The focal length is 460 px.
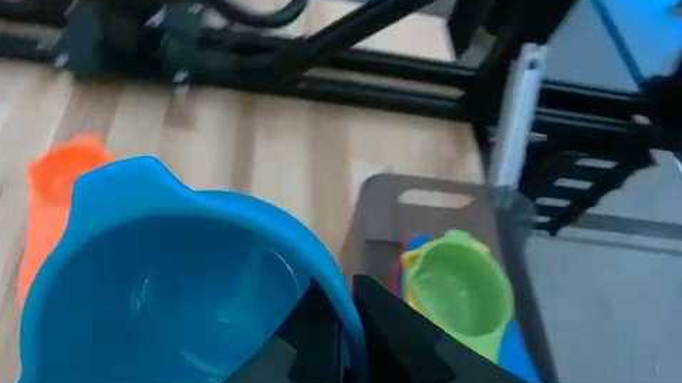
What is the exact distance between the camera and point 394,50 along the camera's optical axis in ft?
1.874

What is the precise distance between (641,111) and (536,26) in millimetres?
235

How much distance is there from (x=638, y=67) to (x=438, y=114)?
2.455 metres

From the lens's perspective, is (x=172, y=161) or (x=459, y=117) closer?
(x=172, y=161)

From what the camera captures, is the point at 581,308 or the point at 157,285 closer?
the point at 157,285

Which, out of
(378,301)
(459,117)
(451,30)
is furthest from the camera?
(451,30)

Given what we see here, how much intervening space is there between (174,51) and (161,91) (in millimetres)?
40

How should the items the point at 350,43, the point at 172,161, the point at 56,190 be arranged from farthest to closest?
1. the point at 350,43
2. the point at 172,161
3. the point at 56,190

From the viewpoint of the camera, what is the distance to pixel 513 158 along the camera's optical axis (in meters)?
0.455

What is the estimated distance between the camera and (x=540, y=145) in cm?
55.5

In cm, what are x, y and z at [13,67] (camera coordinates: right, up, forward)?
(-31.5, 12.0, 42.0)

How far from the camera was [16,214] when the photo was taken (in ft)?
1.104

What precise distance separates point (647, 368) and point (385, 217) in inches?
55.40

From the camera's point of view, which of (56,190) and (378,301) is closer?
(378,301)

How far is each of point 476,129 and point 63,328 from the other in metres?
0.479

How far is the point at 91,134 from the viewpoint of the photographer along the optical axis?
39.7 centimetres

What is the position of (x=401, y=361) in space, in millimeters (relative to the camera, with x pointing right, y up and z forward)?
(9, -25, 66)

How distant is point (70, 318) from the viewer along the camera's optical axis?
0.091 meters

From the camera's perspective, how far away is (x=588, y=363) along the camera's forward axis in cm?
131.4

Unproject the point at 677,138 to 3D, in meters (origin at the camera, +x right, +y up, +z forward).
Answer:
(0.379, 0.059, 0.557)

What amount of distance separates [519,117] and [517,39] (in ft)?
0.231

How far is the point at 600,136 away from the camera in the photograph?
1.773 ft

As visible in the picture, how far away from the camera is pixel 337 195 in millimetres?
423
